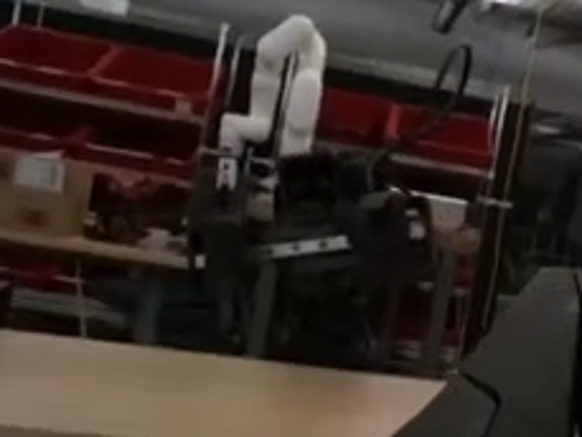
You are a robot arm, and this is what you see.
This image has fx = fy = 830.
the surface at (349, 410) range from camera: 0.55m
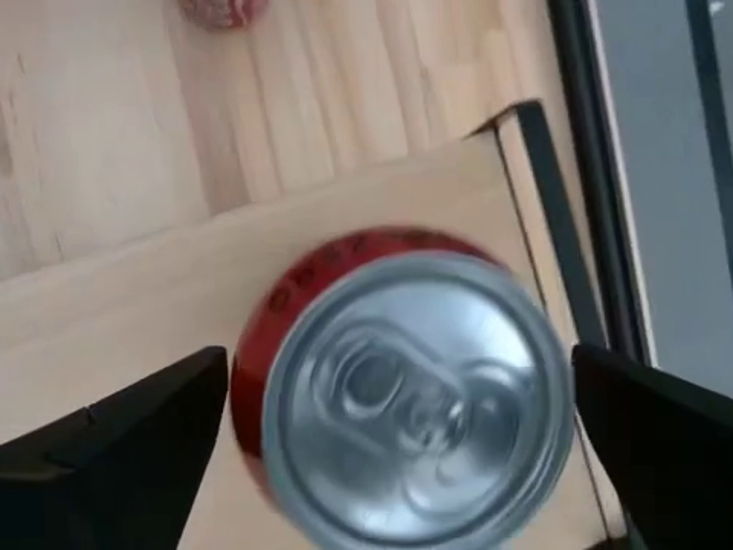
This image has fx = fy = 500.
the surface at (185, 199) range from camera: 0.33m
